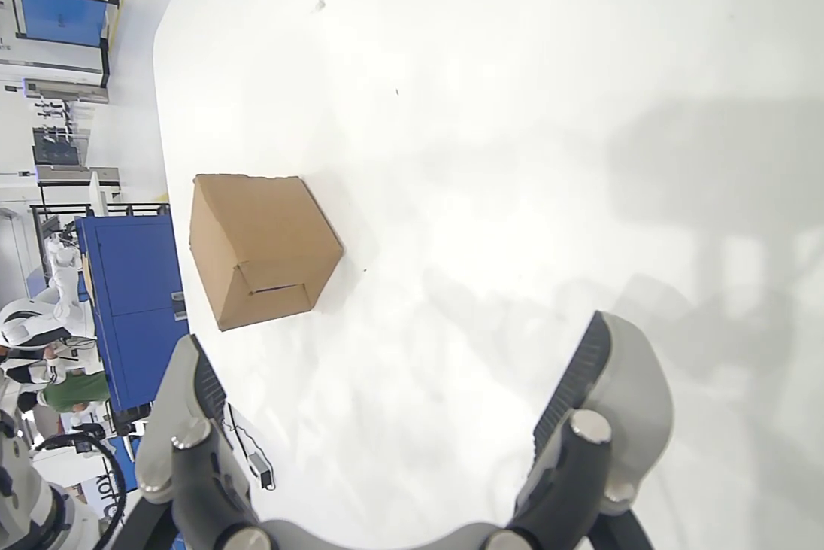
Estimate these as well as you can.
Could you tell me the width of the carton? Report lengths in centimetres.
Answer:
Roughly 10.6 cm
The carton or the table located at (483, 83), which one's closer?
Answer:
The table
